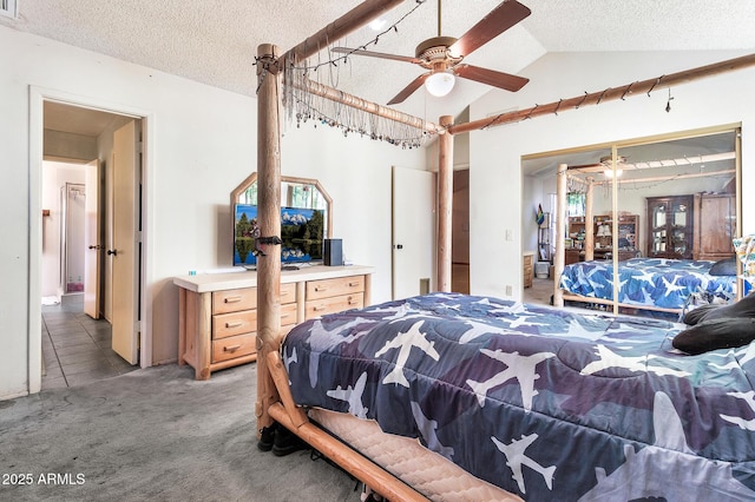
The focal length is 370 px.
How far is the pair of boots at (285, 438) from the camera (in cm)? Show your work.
Endpoints: (260, 432), (307, 448)
Physical size: about 25.2 cm
Apparent size = sqrt((307 - 260)^2 + (448 - 432)^2) = 50 px
Distance from the camera = focal length * physical size / apparent size = 370 * 25.2 / 50 = 186.5 cm
